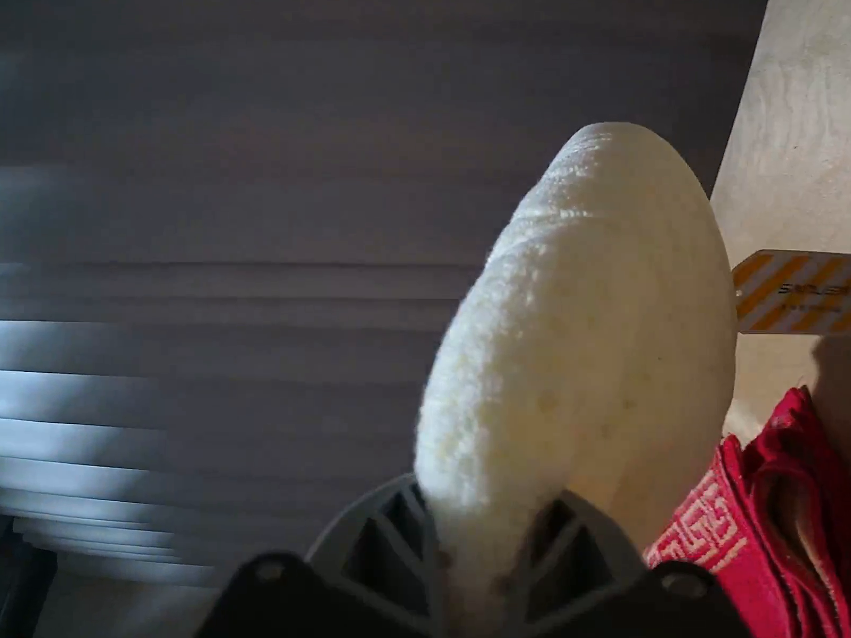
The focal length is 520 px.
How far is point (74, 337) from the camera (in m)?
1.183
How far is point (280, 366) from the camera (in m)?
1.247
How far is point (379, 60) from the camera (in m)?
0.811
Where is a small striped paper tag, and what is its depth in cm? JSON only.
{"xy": [815, 293], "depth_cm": 22.2}
